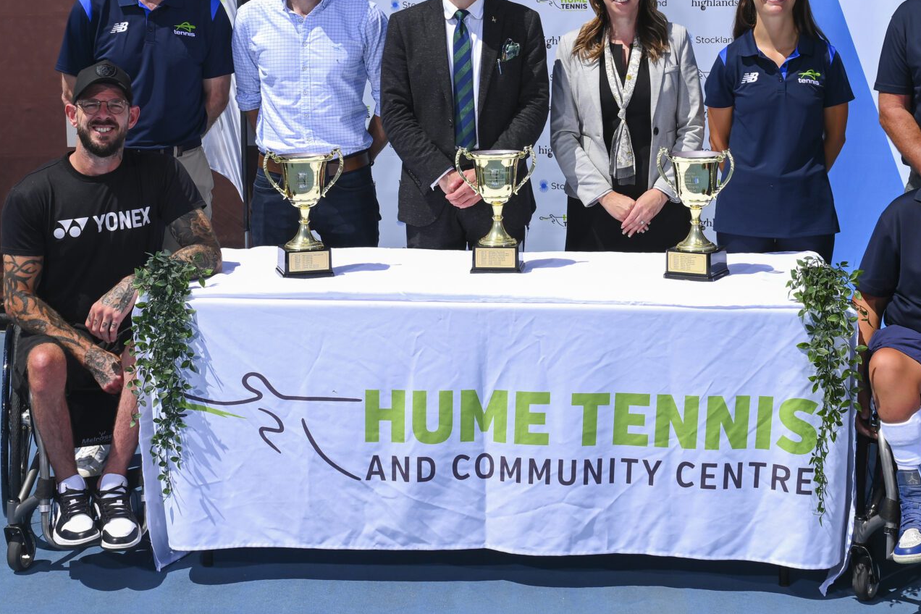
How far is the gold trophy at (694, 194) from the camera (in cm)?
346.3
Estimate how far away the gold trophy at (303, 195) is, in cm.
357.6
